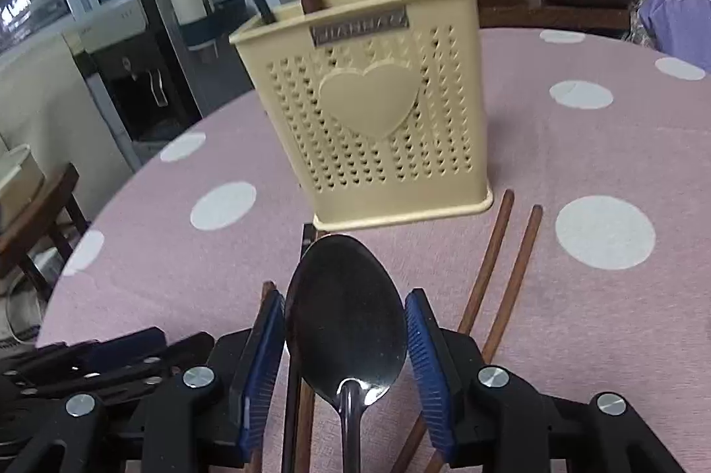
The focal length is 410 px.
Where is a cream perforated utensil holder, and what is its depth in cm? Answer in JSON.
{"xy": [368, 86], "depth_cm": 22.2}
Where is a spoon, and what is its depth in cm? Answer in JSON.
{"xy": [345, 324], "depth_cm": 11.0}
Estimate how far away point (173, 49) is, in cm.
84.4
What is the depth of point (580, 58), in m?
0.43
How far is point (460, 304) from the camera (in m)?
0.22
